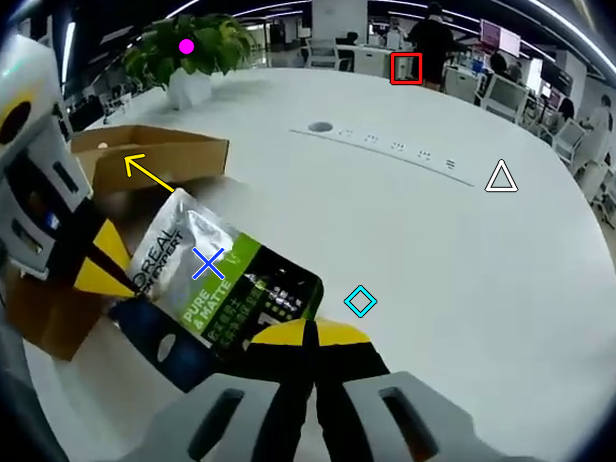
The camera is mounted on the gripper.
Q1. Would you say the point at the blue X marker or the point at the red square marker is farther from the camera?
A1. point at the red square marker

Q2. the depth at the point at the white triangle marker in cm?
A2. 25.7

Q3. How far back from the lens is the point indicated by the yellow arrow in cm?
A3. 12.3

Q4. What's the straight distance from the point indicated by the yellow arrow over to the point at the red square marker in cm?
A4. 291.2

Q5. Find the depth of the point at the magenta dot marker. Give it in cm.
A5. 35.8

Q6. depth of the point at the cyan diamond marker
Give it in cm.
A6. 15.4

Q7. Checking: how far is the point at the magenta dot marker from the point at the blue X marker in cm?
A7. 57.1

